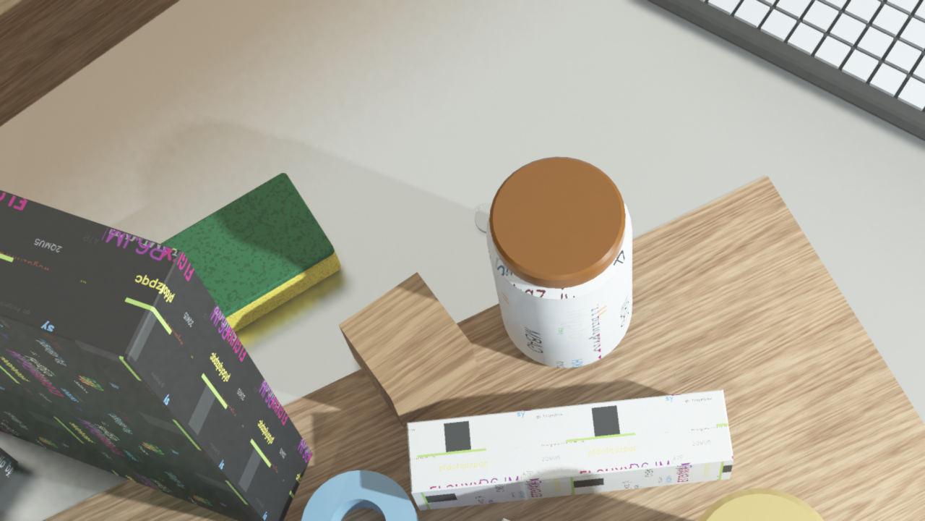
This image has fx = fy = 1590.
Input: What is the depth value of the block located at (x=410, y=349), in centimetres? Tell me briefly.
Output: That's 88.9cm.
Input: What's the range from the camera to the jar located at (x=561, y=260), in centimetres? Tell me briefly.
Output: Looks like 81.6cm.
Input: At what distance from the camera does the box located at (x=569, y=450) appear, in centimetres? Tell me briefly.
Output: Around 87.2cm.
